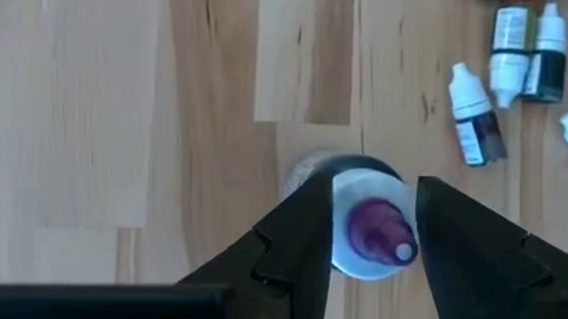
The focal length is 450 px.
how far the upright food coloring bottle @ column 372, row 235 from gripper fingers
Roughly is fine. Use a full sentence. Right now, the upright food coloring bottle @ column 372, row 235 is 1 cm from the gripper tips.
